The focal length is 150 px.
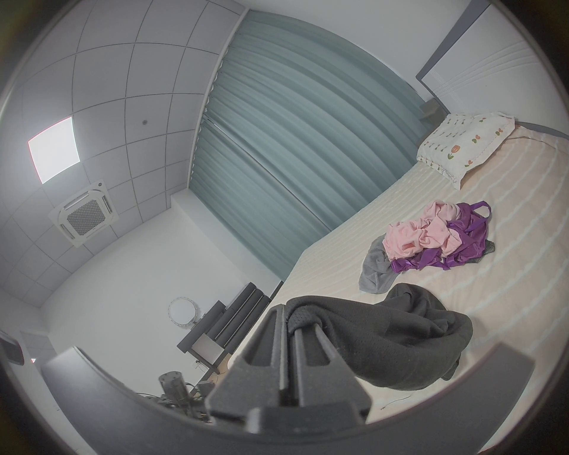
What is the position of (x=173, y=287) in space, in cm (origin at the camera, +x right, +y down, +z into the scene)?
(-194.1, 104.8, 224.0)

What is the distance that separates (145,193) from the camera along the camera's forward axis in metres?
2.047

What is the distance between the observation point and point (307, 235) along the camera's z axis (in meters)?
2.150

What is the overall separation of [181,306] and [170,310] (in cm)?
19.5

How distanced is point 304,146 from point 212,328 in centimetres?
281.7

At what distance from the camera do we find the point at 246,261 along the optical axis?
287.7cm

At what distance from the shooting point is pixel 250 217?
2520mm

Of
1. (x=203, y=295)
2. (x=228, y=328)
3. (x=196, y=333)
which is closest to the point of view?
(x=196, y=333)

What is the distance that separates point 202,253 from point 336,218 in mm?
2524

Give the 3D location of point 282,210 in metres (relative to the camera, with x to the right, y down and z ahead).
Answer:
(-0.017, -0.241, 2.128)

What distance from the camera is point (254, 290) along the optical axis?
2707 mm

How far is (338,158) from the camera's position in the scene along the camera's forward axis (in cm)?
144.6

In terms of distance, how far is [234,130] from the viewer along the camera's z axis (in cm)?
180.4

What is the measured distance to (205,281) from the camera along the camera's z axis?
2.571 meters

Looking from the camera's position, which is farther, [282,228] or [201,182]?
[201,182]

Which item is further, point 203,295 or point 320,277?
point 203,295

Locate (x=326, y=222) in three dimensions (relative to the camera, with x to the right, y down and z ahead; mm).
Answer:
(534, -66, 1899)

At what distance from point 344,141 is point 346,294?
1.389 metres

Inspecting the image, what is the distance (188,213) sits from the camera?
2727 millimetres

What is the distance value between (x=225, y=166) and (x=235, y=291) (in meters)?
2.243

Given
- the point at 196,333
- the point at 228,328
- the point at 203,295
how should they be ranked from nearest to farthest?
the point at 196,333 → the point at 228,328 → the point at 203,295

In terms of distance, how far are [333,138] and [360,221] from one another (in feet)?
2.907
